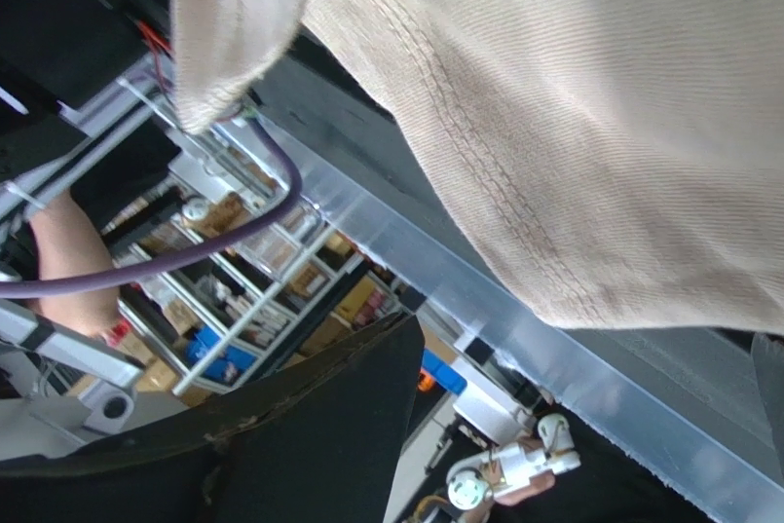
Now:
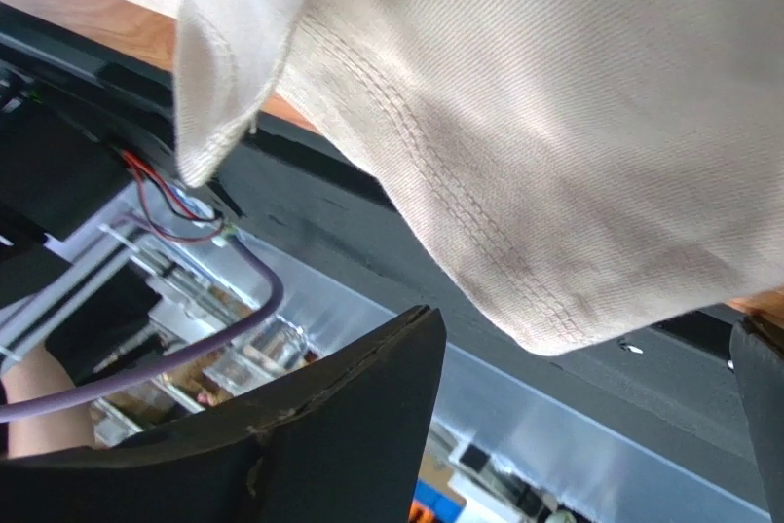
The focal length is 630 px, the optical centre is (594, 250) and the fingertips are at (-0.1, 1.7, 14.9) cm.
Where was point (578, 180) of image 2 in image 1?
[622, 172]
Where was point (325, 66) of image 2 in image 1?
out of view
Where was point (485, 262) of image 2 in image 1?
[508, 235]
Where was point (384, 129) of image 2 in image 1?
[409, 75]
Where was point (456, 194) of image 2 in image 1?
[484, 160]
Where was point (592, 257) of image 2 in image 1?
[626, 254]
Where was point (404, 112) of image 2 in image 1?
[433, 62]
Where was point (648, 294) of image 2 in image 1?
[682, 307]
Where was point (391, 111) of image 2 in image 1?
[418, 57]
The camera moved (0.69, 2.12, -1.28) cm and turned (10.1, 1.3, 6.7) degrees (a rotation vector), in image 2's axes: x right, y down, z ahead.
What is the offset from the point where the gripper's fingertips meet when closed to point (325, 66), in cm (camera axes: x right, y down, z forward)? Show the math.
In image 1: out of view, so can't triangulate
Depth ≈ 13.6 cm
Right of the camera = (x - centre x) × depth / focal length = (325 - 594) × 13.6 / 630 = -5.8 cm
Down from the camera = (y - centre y) × depth / focal length = (66 - 250) × 13.6 / 630 = -4.0 cm
Offset = (right, down, depth) - fingertips = (-5.8, -4.0, 13.6) - (-0.1, 1.7, 14.9) = (-5.7, -5.7, -1.3) cm
Between the fingers? no
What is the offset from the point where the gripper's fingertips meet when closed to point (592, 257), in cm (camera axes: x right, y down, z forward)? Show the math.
In image 1: (626, 254)
Lens distortion: small
With the camera's turn undone = (626, 254) rotated by (-10.1, -1.3, -6.7) degrees = (619, 363)
Disparity in y = 363 - 257 = 106 px
Pixels from centre = 363 - 250 = 113 px
Depth = (focal length × move down - pixels from centre × move ahead) / disparity = (630 × 2.12 - 113 × (-1.28)) / 106 = (1335.6 - (-144.64)) / 106 = 1480.24 / 106 = 14.0 cm
Right of the camera = (x - centre x) × depth / focal length = (592 - 594) × 14.0 / 630 = 0.0 cm
Down from the camera = (y - centre y) × depth / focal length = (257 - 250) × 14.0 / 630 = 0.2 cm
Offset = (right, down, depth) - fingertips = (0.0, 0.2, 14.0) - (-0.1, 1.7, 14.9) = (0.1, -1.5, -0.9) cm
Between the fingers? maybe
